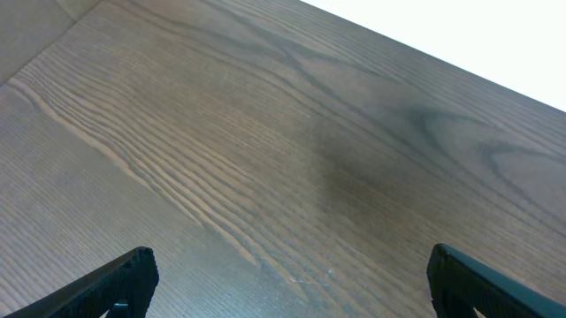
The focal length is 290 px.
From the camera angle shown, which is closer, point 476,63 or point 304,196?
point 304,196

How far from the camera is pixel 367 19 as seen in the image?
402mm

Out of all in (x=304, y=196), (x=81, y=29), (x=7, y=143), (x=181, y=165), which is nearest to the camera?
(x=304, y=196)

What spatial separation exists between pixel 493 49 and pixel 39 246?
0.564 metres

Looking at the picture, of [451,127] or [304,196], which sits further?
[451,127]

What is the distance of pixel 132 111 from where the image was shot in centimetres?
38.2

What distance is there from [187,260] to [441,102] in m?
0.358

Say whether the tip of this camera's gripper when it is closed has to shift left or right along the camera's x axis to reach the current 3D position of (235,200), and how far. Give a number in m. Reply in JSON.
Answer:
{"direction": "left", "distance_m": 0.055}

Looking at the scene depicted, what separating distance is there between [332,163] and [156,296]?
238 millimetres

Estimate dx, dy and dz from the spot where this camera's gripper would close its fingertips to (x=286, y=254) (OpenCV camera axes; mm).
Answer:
(2, 66, 208)

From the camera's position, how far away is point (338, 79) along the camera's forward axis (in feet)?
1.258

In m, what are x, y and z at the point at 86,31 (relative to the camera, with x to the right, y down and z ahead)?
(-0.309, -0.201, 0.443)

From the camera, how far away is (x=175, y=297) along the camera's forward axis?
0.294 m

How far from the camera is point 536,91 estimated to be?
1.131 feet

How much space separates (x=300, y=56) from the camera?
1.316ft

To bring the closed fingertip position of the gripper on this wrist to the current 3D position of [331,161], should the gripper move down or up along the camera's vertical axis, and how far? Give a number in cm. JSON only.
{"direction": "up", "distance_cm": 3.3}

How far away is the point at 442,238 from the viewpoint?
301 mm

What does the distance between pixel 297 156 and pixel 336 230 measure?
96 mm

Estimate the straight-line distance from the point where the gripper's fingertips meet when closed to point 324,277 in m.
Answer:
0.221

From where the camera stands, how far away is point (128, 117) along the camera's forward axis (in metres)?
0.379

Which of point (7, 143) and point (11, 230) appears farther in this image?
point (7, 143)

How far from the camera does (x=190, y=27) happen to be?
433mm

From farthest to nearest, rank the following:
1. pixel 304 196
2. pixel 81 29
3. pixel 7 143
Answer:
pixel 81 29 > pixel 7 143 > pixel 304 196

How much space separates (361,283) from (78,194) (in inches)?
13.40

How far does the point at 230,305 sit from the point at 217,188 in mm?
125

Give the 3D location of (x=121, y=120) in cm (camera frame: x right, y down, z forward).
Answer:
(-21.6, -5.3, 37.8)

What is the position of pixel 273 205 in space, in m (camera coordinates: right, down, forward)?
(-0.012, 0.051, 0.325)
